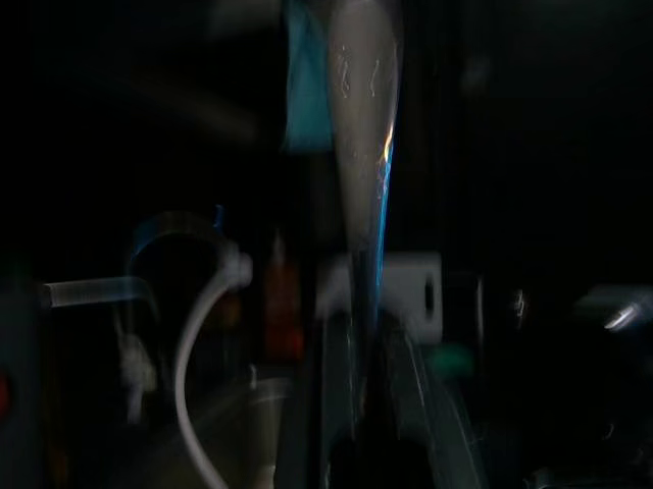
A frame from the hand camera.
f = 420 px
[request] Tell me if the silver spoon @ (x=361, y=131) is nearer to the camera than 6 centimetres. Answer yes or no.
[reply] No
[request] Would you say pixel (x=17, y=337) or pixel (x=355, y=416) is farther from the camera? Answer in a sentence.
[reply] Seen from the camera, of pixel (x=17, y=337) and pixel (x=355, y=416) the further one is pixel (x=17, y=337).
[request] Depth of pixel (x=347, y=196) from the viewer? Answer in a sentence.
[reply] From the viewpoint of this photo, pixel (x=347, y=196) is 8.7 centimetres away.
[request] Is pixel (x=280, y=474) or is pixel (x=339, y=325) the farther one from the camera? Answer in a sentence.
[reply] Of pixel (x=280, y=474) and pixel (x=339, y=325), the one farther from the camera is pixel (x=339, y=325).
